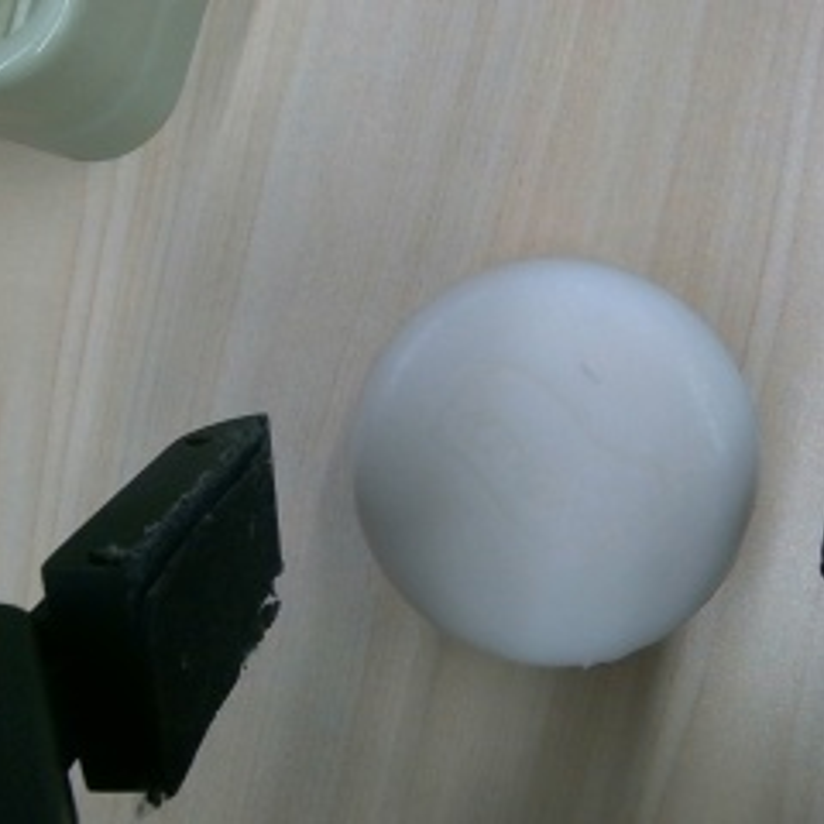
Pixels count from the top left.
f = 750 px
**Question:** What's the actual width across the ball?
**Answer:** about 6.2 cm

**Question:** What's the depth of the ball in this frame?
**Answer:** about 11.2 cm

